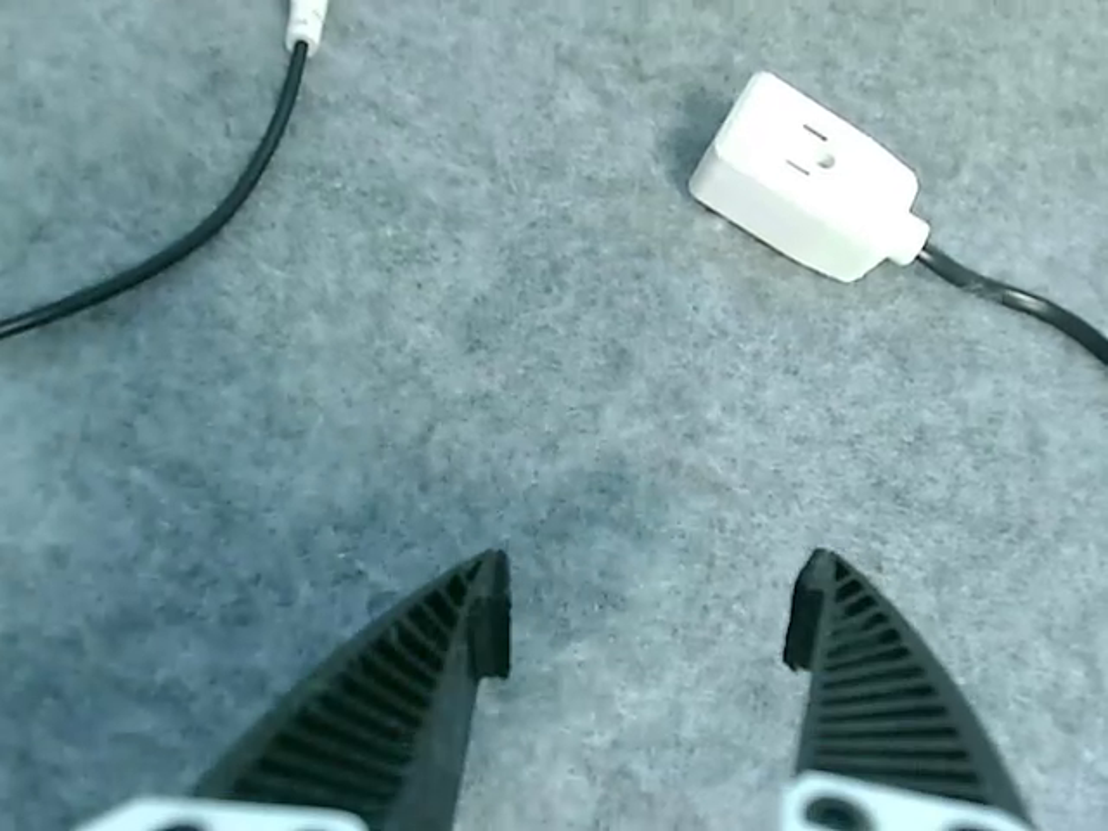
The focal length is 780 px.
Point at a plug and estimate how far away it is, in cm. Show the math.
Position in the image: (793, 173)
Opposite edges: (721, 128), (918, 254)
Span in pixels = √((918 - 721)² + (254 - 128)²) = 234 px
True span ≈ 5.8 cm
Depth = focal length · true span / span in pixels = 780 · 5.8 / 234 = 19.3 cm
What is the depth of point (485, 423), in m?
0.170
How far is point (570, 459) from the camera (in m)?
0.171
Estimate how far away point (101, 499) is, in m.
0.151
